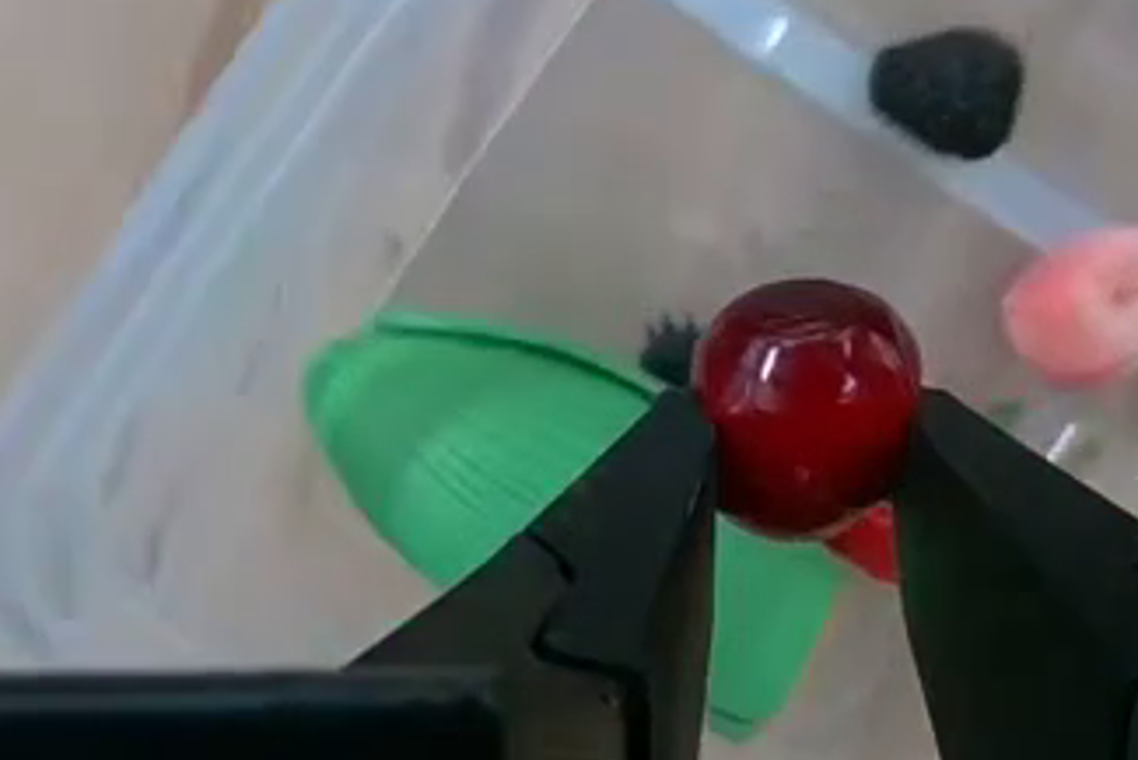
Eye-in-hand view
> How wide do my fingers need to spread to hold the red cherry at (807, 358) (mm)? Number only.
18
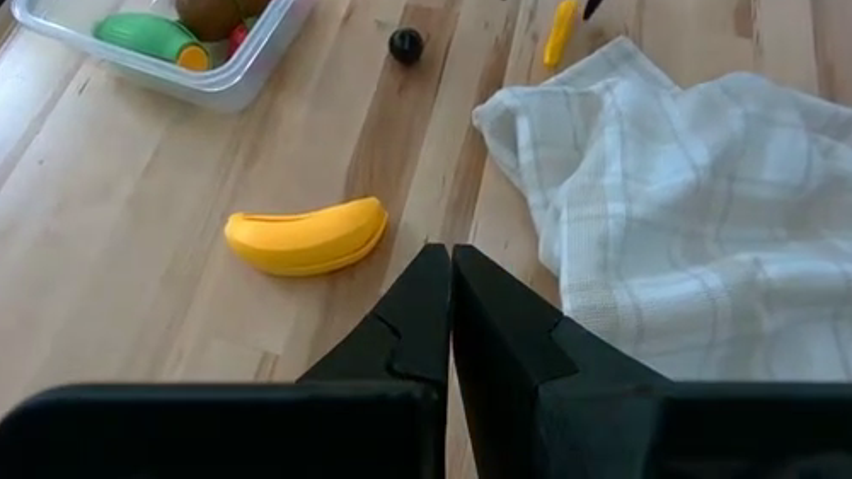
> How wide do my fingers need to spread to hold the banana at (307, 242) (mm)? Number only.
35
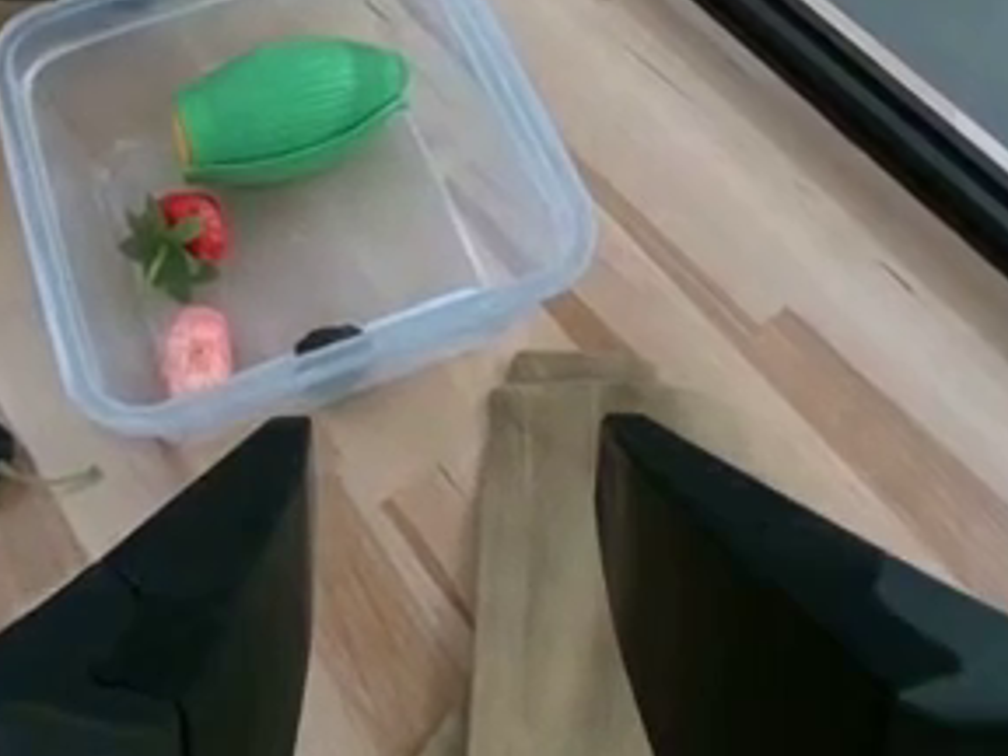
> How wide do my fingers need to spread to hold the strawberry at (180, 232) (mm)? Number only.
37
